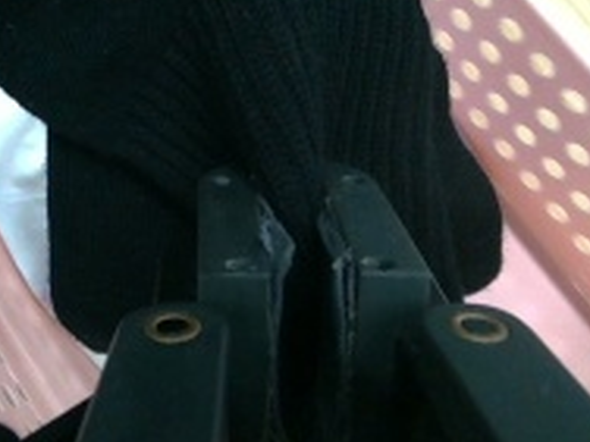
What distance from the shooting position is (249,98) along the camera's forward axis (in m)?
0.090

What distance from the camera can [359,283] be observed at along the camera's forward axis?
74 mm

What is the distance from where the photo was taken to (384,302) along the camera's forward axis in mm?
75

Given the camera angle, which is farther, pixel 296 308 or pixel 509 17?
pixel 509 17

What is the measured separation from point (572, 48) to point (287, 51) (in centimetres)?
15.0

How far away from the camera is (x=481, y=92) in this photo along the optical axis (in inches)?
10.05

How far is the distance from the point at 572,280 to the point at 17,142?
0.728 feet

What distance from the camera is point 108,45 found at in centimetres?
9.6

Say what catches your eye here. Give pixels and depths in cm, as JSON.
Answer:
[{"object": "sock", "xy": [214, 39], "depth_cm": 9.1}]

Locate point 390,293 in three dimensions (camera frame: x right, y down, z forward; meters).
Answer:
(0.010, 0.008, 0.075)

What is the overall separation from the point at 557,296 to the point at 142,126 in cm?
22.6

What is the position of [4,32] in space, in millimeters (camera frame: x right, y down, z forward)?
(-46, -30, 102)

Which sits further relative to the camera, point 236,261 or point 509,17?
point 509,17

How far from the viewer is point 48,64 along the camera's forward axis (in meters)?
0.098

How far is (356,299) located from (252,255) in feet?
0.040

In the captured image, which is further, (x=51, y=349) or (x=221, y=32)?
(x=51, y=349)

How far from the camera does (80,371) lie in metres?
0.249

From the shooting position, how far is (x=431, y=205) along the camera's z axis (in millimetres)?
113
